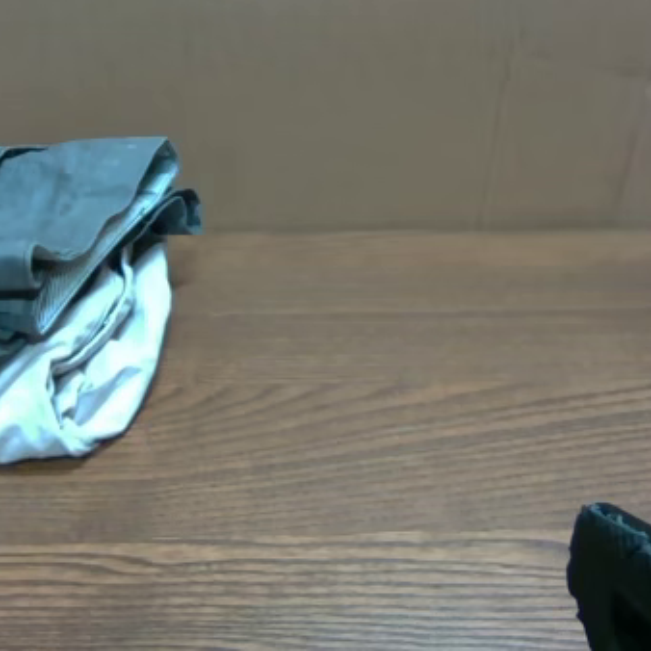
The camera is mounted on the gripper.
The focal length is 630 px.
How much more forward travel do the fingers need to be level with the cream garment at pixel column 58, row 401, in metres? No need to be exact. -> 0.22 m
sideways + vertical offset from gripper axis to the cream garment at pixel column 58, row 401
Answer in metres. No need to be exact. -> left by 0.12 m / down by 0.13 m
